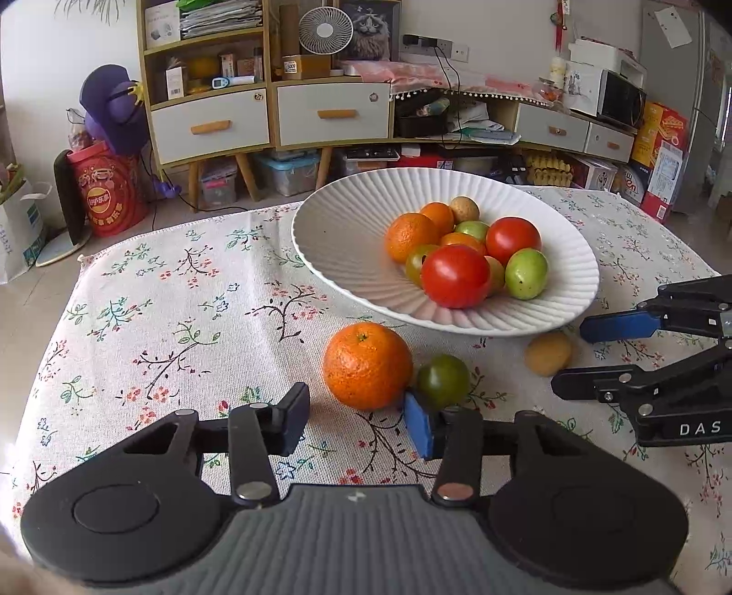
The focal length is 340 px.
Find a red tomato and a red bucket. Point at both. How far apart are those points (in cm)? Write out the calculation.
Red tomato: at (456, 275), depth ~ 16.0 cm
Red bucket: at (105, 176), depth ~ 82.4 cm
Gap in the image plane ~ 96.7 cm
Depth gap = 82.4 - 16.0 = 66.4 cm
Distance = sqrt(gap in the image plane**2 + depth gap**2) = sqrt(96.7**2 + 66.4**2) = 117.3 cm
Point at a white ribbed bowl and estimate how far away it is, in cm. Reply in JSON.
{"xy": [339, 228], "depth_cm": 23.1}
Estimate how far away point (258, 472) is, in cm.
6.6
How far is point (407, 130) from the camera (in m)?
1.006
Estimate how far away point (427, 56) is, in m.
1.048
